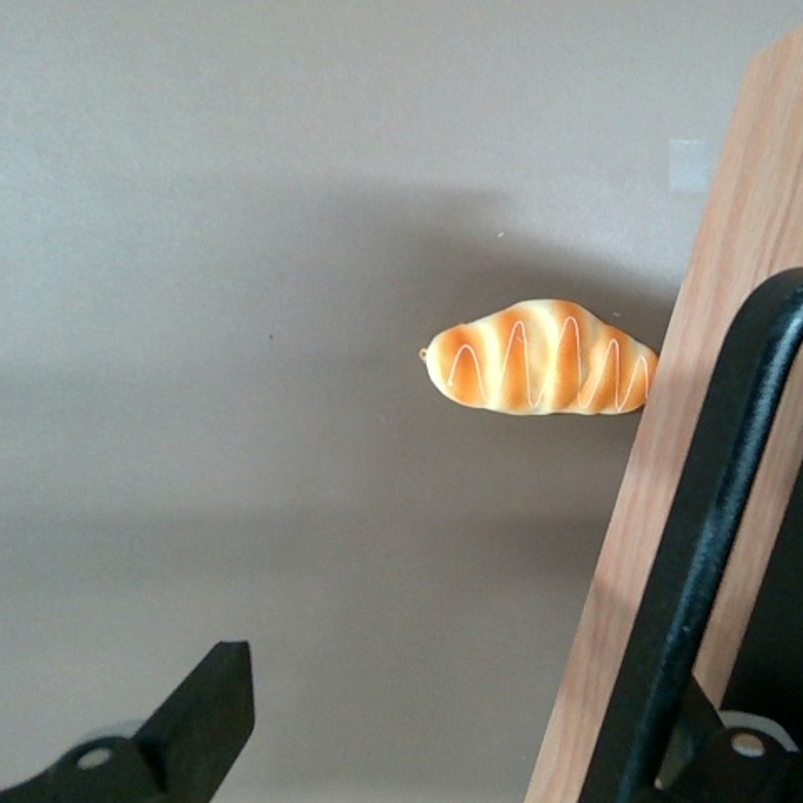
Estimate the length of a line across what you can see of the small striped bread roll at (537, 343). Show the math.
Actual size ~ 5.9 cm
Edges: (537, 300), (539, 413)
Apparent size = sqrt((539 - 537)**2 + (413 - 300)**2) = 113 px
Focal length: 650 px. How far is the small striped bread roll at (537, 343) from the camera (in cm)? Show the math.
Distance = focal length * actual size / apparent size = 650 * 5.9 / 113 = 33.9 cm
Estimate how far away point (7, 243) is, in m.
0.305
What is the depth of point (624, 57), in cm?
34.7
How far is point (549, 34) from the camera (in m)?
0.338
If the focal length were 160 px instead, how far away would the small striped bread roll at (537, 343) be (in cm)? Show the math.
Distance = focal length * actual size / apparent size = 160 * 5.9 / 113 = 8.4 cm
